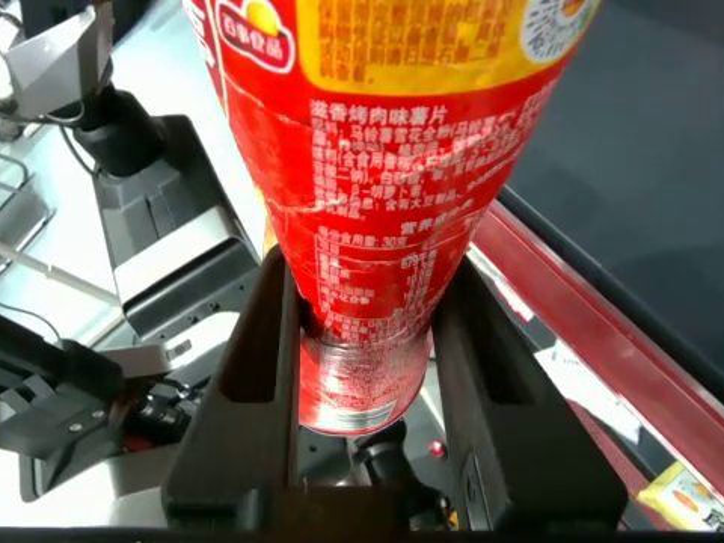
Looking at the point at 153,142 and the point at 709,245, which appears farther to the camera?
the point at 153,142

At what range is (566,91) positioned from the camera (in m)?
0.30

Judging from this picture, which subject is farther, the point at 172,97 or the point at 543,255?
the point at 172,97

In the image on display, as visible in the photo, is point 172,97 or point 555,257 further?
point 172,97

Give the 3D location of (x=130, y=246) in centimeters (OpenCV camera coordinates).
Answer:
(-25.8, -2.7, 52.6)

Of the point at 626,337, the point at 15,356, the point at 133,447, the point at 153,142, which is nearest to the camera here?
the point at 626,337

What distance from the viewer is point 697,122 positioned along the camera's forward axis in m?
0.26

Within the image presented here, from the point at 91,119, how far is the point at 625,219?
512 millimetres

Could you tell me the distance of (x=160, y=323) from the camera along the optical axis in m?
0.49

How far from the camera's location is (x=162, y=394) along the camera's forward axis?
1.416 ft

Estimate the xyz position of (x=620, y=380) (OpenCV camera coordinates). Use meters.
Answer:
(0.121, 0.052, 0.242)

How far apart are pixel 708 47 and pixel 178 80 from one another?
2399 mm

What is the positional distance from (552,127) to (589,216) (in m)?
0.06

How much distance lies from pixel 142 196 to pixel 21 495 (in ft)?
1.08

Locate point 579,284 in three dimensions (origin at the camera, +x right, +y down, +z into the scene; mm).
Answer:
(105, 6, 248)

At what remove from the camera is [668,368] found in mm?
220

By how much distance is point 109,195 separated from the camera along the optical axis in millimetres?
574

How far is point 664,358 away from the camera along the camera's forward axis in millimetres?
222

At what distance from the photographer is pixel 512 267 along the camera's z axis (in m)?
0.28

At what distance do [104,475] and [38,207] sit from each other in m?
2.56

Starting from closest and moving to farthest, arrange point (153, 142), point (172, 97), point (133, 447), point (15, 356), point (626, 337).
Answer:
point (626, 337), point (15, 356), point (133, 447), point (153, 142), point (172, 97)

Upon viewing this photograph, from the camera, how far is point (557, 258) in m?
0.26

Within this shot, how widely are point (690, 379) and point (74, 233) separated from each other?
2.49 metres
